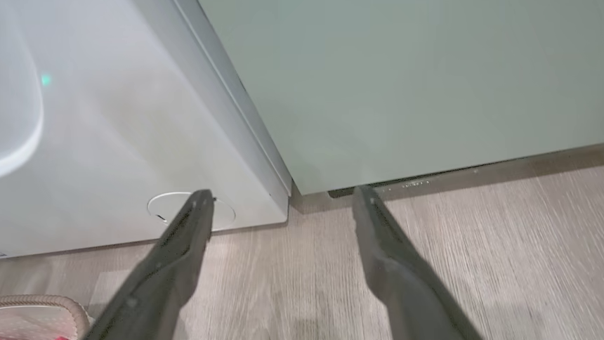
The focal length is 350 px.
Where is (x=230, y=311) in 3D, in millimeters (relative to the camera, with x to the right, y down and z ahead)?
(-93, 184, 456)

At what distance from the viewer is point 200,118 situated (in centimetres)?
29.6

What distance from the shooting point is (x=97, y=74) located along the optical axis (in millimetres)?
251

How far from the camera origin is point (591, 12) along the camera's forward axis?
233 mm

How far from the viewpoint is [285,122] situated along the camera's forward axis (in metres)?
0.312

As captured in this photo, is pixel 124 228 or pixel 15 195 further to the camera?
pixel 124 228

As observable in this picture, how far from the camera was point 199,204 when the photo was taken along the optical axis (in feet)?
0.308

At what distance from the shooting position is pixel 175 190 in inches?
15.91

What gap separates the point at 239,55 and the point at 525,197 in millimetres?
396

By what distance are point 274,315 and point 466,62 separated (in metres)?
0.353

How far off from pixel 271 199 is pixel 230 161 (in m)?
0.093

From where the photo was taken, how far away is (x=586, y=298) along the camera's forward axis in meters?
0.369

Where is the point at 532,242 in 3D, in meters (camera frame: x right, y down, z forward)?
(0.263, 0.083, 0.412)

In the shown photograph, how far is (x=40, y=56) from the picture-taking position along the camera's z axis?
23.5 centimetres

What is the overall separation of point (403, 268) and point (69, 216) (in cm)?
50.9

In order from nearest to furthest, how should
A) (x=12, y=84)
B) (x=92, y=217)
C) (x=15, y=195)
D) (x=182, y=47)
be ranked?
(x=182, y=47)
(x=12, y=84)
(x=15, y=195)
(x=92, y=217)

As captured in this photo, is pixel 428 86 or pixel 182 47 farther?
pixel 428 86
